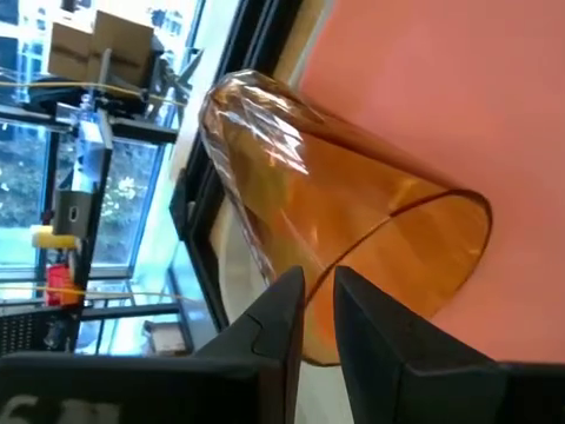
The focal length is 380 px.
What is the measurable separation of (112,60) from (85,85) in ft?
0.88

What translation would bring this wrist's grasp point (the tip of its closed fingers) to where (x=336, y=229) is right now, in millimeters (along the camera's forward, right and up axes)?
(24, 9, 14)

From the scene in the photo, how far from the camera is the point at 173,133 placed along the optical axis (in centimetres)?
193.9

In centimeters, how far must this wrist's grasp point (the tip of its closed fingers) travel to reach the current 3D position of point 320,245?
2.7

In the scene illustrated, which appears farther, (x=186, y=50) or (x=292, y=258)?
(x=186, y=50)

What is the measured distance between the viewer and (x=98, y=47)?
2075 mm

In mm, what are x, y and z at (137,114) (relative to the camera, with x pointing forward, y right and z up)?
(2053, -784, 523)

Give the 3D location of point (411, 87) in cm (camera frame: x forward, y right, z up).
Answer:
(19.6, 6.6, 6.4)

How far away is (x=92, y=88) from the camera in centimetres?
187.9

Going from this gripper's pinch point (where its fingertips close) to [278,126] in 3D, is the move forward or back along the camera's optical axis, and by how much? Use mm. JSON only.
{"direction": "forward", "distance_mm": 46}

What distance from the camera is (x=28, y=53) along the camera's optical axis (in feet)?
7.74

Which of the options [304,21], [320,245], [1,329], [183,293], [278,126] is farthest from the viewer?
[183,293]

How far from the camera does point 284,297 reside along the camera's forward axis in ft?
0.27

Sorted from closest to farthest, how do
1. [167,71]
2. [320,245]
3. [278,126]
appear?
[320,245] < [278,126] < [167,71]

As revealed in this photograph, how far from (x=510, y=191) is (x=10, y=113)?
3042mm

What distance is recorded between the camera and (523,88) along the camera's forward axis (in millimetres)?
153

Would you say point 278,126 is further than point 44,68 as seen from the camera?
No

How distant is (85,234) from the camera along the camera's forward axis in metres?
1.61

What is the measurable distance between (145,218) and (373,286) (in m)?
3.40

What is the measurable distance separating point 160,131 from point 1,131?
4.773 ft

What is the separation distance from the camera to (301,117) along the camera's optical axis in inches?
6.16

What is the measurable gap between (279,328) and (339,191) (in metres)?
0.08

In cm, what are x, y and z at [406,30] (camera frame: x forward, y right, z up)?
(19.6, 6.4, 9.4)

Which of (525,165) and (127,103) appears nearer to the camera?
(525,165)

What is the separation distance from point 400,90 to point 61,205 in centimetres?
165.8

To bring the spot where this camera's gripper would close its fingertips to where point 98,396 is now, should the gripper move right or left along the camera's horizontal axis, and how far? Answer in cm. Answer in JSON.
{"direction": "left", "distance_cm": 2.7}

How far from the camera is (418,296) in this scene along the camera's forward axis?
0.17 metres
